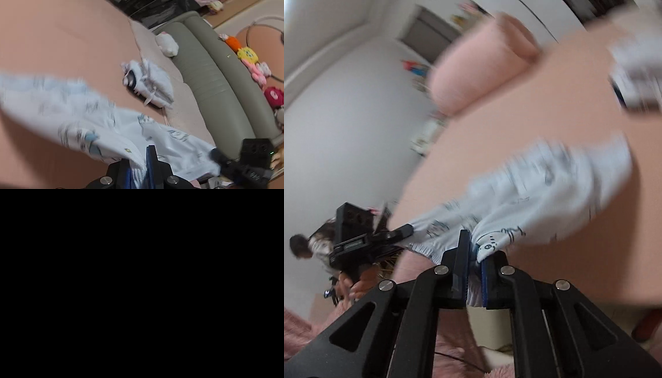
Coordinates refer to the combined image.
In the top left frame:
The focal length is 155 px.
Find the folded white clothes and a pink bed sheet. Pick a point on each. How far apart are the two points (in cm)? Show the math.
Folded white clothes: pixel (154, 84), depth ~ 58.3 cm
Pink bed sheet: pixel (29, 39), depth ~ 29.5 cm
Gap in the image plane ~ 35.3 cm
Depth gap = 58.3 - 29.5 = 28.8 cm
Straight-line distance = sqrt(gap in the image plane**2 + depth gap**2) = sqrt(35.3**2 + 28.8**2) = 45.6 cm
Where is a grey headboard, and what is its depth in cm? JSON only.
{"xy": [207, 74], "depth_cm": 108.5}
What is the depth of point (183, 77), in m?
1.168
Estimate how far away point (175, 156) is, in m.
0.150
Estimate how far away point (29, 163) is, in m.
0.199
